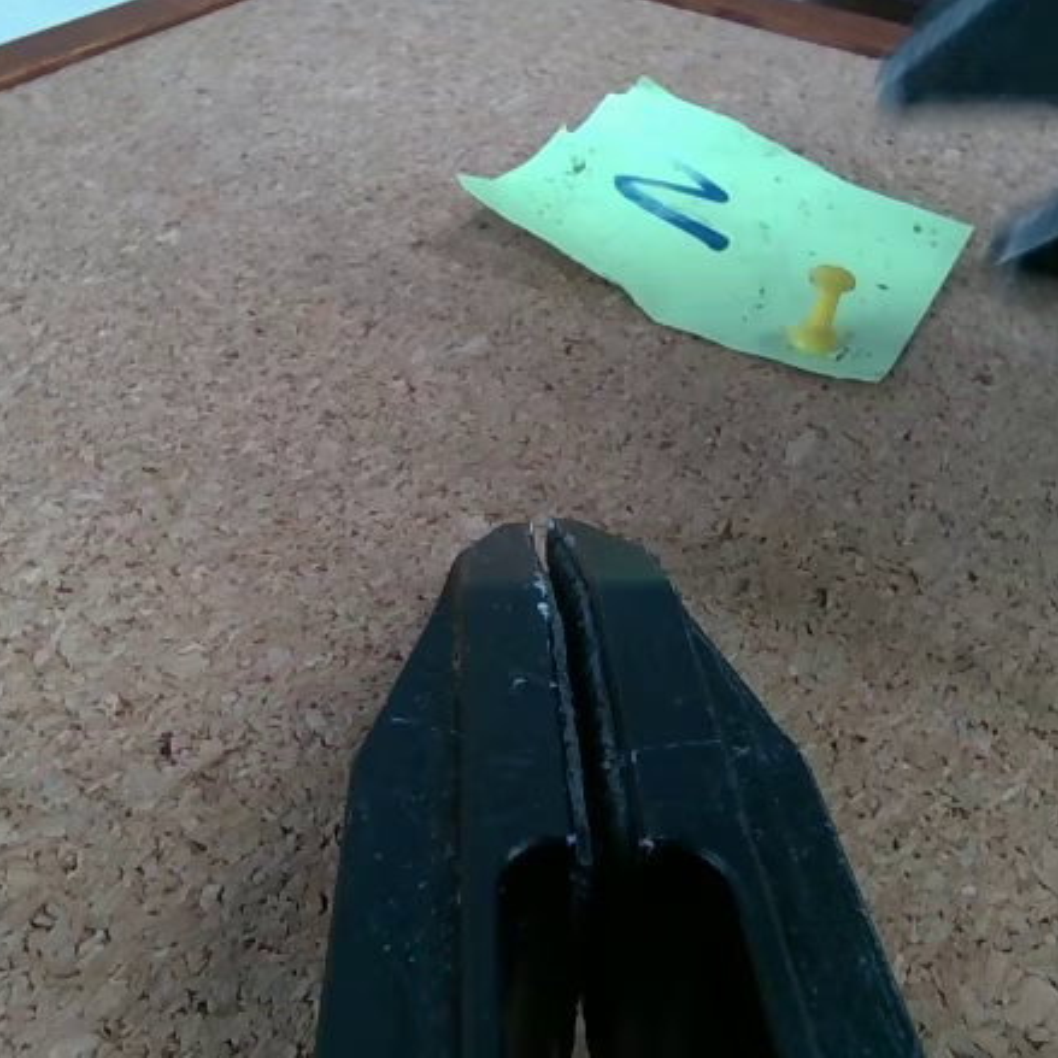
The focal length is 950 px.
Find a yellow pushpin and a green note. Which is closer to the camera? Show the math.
Yellow pushpin: pixel (820, 307), depth ≈ 14.9 cm
Green note: pixel (724, 225), depth ≈ 17.0 cm
Comparison: 14.9 < 17.0
Closer to the camera: yellow pushpin
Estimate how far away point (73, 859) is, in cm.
9.0
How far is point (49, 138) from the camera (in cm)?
19.3
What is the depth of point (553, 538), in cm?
9.6
